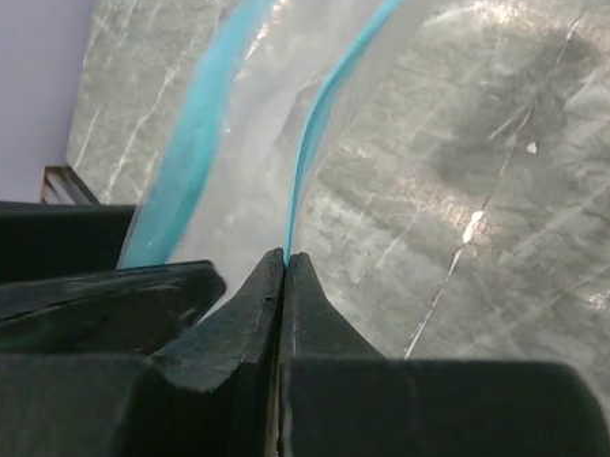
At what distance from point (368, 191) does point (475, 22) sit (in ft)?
0.375

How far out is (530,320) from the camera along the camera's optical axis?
0.876 feet

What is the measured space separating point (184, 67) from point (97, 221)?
0.323 meters

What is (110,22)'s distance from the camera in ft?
1.822

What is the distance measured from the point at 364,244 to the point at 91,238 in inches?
7.59

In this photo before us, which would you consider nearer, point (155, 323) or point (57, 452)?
point (57, 452)

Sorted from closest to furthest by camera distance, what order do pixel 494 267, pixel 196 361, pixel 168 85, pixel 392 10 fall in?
pixel 196 361
pixel 494 267
pixel 392 10
pixel 168 85

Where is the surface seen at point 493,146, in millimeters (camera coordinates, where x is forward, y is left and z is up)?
(273, -97, 42)

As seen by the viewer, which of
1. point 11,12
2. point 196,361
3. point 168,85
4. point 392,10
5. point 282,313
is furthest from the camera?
point 11,12

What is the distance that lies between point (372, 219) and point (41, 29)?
1.587 feet

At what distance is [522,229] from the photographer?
0.266 meters

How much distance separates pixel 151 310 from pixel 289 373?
12.4 cm

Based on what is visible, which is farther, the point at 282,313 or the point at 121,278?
the point at 121,278

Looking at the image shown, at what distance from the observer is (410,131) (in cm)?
30.7

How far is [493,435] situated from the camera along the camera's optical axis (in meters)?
0.032

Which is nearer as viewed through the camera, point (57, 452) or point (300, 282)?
point (57, 452)

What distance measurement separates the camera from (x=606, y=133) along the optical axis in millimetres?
235

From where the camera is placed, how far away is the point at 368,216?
1.094 ft

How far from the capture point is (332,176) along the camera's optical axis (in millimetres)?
351

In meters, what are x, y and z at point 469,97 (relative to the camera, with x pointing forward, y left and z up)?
(0.280, -0.087, 0.070)

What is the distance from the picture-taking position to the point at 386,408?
0.033 meters

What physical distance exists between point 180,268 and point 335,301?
213 mm

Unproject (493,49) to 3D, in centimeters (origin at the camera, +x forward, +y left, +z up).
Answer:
(26.9, -9.7, 9.2)
